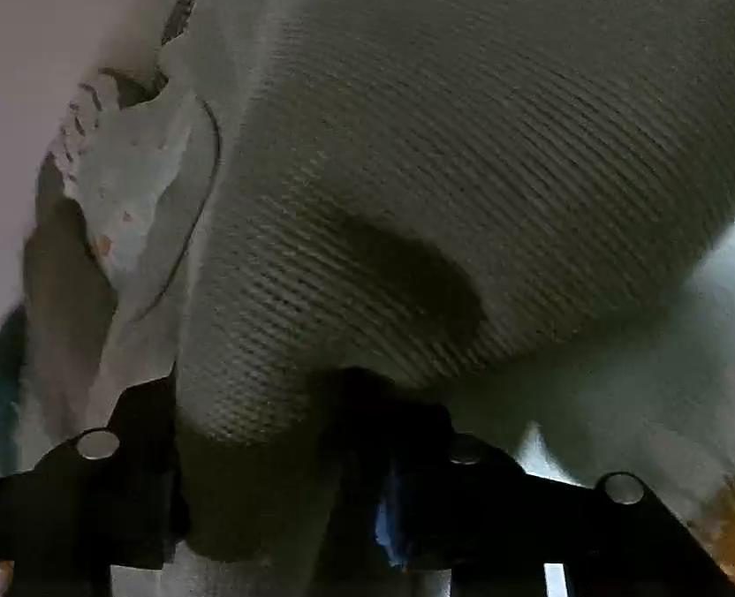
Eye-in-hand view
The point at (x=76, y=257) vs the point at (x=115, y=438), which is nearer the lens?
A) the point at (x=115, y=438)
B) the point at (x=76, y=257)
Answer:
A
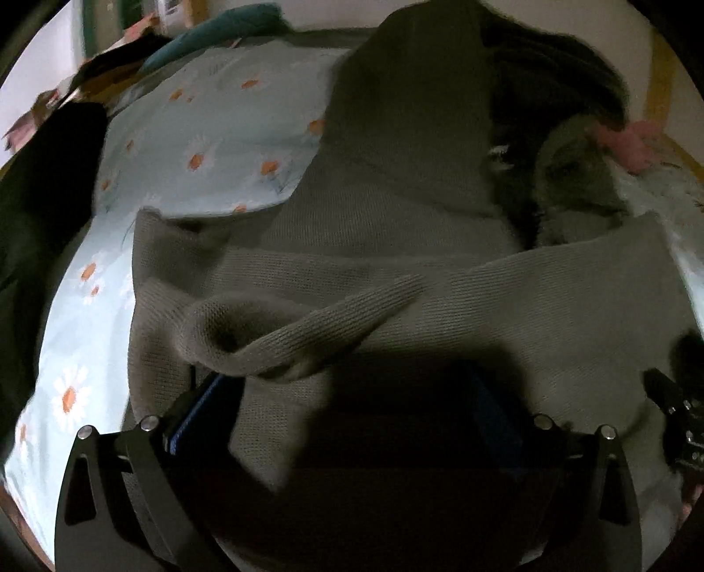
The point at (x=343, y=223) vs the point at (x=156, y=136), which is nearer the lens?
A) the point at (x=343, y=223)
B) the point at (x=156, y=136)
Answer:
A
